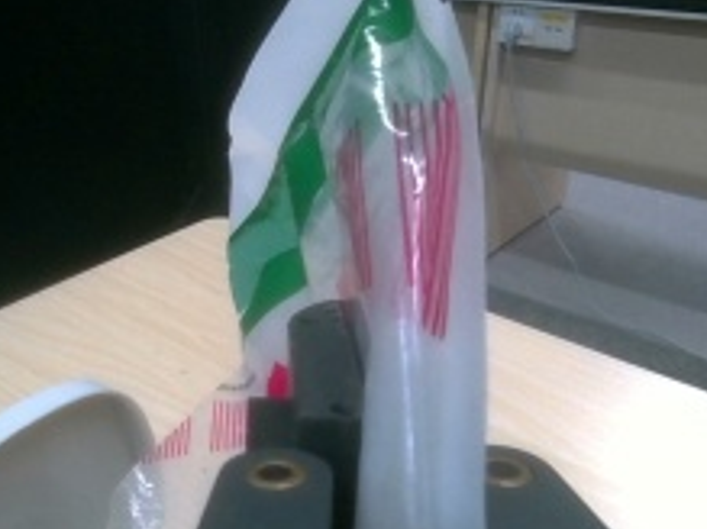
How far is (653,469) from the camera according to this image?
0.418 metres

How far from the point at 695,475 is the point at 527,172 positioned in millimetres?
1647

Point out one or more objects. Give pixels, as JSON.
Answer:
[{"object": "bag", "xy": [379, 166]}]

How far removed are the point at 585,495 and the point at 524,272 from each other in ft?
5.230

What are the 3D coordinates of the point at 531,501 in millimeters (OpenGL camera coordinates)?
(17, -24, -70)

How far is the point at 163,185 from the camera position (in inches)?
44.79

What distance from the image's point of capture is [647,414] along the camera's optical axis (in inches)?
18.26

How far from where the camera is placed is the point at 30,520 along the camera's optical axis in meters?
0.183

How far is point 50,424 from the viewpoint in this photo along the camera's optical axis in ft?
0.585

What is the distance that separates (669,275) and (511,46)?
30.20 inches

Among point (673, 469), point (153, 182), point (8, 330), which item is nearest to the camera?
point (673, 469)

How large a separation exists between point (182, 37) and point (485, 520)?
112.2cm

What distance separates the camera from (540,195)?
6.931 feet

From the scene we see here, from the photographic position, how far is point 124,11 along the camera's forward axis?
97.8 cm

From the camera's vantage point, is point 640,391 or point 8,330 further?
point 8,330

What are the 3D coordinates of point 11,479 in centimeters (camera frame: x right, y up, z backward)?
(-9.0, -5.6, -17.3)

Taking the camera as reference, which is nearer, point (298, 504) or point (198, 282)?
point (298, 504)

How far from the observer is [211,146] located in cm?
121.6
